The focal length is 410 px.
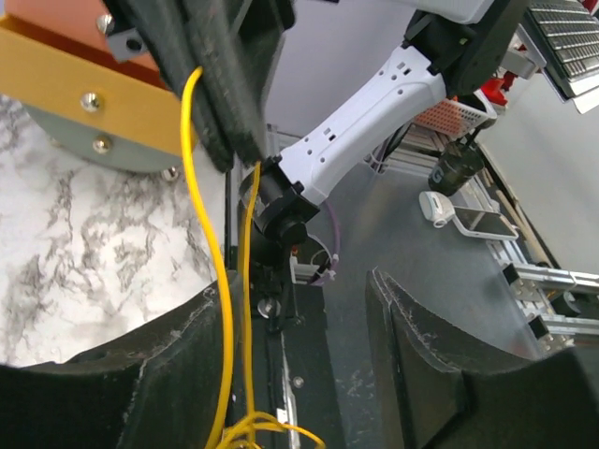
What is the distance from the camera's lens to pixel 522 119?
2562mm

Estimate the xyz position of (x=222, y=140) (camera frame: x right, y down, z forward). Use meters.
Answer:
(-0.021, -0.023, 0.112)

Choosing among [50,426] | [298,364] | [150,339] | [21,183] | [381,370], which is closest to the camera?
[50,426]

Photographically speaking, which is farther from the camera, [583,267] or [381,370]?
[583,267]

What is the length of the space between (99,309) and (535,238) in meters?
2.51

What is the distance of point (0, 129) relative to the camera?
56.7 cm

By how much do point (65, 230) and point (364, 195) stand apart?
47.4cm

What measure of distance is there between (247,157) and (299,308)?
1.428ft

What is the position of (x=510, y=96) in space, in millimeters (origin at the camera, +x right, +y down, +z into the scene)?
(1441, -872, 2669)

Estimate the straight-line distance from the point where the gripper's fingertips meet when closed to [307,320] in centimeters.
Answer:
38.8

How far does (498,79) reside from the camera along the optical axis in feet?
4.14

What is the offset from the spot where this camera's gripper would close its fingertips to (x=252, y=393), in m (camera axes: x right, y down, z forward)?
(-0.053, 0.161, 0.286)

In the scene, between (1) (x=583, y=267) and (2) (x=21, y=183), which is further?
(1) (x=583, y=267)

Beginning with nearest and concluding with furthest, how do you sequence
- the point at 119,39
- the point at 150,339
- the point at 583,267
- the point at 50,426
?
the point at 50,426 → the point at 150,339 → the point at 119,39 → the point at 583,267

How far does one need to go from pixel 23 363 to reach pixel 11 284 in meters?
0.09

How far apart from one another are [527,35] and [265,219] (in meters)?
0.40

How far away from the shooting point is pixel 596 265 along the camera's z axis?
203.8 centimetres

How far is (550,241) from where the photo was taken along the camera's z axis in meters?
2.30

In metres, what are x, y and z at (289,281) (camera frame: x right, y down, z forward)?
(-0.012, 0.075, 0.540)

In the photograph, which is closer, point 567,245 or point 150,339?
point 150,339

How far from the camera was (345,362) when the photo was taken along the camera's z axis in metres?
0.50

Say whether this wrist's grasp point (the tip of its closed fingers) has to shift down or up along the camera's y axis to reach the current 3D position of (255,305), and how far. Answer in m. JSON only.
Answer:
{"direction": "down", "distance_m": 0.080}

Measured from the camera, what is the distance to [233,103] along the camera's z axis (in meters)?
0.11

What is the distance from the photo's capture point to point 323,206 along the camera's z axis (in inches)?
27.05

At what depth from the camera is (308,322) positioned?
0.52 metres

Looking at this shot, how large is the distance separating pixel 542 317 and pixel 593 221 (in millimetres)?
1851

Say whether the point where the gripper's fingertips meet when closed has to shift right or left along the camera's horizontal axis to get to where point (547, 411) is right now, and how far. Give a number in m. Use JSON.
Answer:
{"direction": "right", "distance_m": 0.021}
